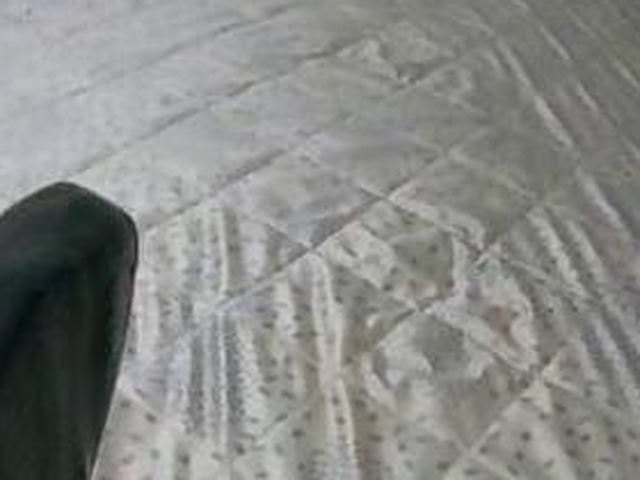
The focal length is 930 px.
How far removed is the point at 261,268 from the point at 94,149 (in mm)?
189

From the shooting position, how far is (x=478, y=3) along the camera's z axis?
1085mm

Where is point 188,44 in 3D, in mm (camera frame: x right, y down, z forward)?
(-126, -191, 905)

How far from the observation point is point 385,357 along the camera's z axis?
0.604 m

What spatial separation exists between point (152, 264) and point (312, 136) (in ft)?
0.709

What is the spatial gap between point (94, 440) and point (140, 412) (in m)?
0.469

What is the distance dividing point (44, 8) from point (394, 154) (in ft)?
1.298

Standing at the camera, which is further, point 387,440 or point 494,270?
point 494,270

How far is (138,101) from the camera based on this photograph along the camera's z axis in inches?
31.96

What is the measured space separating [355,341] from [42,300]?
0.543m

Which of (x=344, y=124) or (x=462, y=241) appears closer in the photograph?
(x=462, y=241)

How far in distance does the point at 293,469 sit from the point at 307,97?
0.418 metres

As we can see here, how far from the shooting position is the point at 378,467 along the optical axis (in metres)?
0.535

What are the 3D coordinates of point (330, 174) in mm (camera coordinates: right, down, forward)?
(10, -54, 762)

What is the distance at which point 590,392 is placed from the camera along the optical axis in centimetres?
60.2

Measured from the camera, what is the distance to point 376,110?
0.852m

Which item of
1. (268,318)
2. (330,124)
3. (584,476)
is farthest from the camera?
(330,124)

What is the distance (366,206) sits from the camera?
0.730 meters

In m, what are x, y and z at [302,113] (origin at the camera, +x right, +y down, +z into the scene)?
(-0.013, -0.114, 0.831)

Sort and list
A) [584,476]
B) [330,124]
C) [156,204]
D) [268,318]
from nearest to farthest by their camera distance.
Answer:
[584,476] → [268,318] → [156,204] → [330,124]

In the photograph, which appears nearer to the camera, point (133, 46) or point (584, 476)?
point (584, 476)

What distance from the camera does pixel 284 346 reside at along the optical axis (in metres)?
0.602

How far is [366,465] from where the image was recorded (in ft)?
1.757
